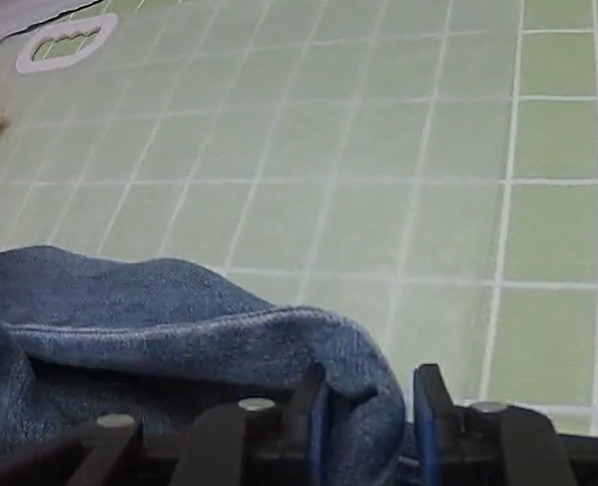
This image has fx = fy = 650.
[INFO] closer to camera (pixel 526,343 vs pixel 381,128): pixel 526,343
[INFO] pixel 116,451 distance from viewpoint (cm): 8.1
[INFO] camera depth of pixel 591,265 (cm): 21.3
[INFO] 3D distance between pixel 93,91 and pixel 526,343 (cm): 30.0
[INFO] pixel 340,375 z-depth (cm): 13.7
